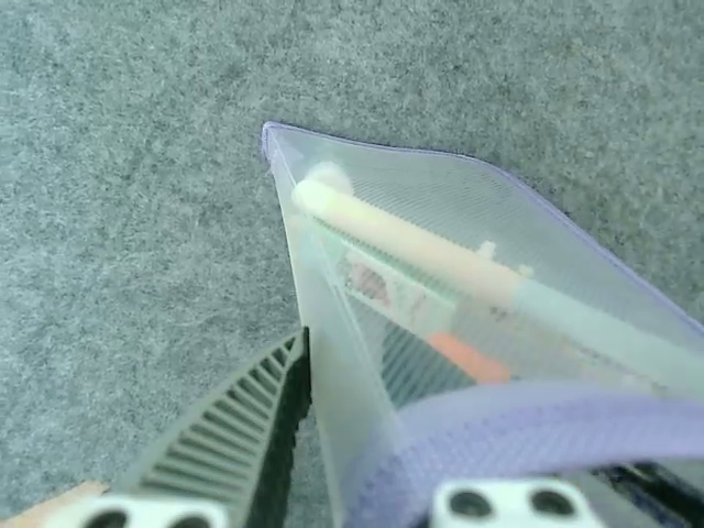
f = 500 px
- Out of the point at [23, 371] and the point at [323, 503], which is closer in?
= point at [23, 371]
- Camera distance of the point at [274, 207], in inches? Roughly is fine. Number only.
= 10
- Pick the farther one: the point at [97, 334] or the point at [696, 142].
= point at [696, 142]
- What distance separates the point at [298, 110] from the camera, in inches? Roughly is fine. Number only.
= 10
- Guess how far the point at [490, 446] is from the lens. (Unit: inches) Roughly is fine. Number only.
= 3
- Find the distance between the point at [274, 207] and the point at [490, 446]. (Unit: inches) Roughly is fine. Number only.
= 8
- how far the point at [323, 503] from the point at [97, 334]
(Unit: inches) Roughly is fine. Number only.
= 6
